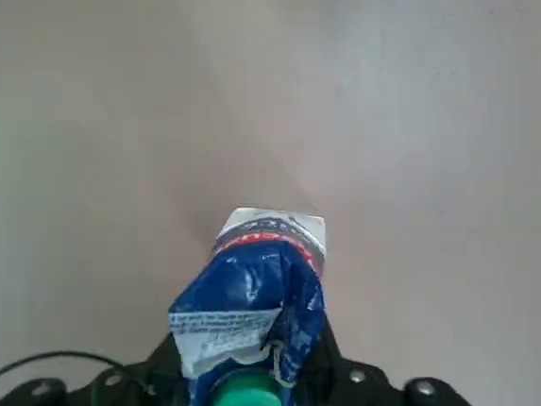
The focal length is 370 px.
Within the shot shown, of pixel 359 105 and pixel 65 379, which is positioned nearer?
pixel 359 105

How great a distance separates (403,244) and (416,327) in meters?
0.076

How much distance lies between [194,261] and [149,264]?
41 mm

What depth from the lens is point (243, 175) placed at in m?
0.308

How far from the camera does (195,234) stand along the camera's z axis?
318mm

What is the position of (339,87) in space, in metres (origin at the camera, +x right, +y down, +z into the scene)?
(0.055, -0.093, 0.294)

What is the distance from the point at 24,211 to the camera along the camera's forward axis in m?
0.327

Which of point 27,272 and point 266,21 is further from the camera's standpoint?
point 27,272

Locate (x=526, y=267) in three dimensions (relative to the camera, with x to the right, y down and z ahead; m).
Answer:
(0.215, 0.054, 0.299)

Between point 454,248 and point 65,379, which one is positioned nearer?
point 454,248

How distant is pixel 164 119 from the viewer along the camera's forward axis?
308 millimetres

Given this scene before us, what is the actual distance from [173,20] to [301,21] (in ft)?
0.338

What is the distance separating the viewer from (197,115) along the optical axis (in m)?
0.305

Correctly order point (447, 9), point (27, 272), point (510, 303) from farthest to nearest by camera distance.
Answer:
point (27, 272) > point (510, 303) > point (447, 9)

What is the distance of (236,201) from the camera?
0.311 m

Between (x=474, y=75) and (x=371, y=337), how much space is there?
23.3 cm

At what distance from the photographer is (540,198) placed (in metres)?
0.292

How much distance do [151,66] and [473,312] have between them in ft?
1.123

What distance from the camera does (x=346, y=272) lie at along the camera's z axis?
31.1 cm

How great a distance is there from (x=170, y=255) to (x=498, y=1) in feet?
1.089

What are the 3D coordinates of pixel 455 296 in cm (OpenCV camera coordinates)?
(15.9, 8.0, 30.6)

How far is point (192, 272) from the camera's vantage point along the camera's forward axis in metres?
0.322

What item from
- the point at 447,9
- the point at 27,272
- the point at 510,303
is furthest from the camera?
the point at 27,272
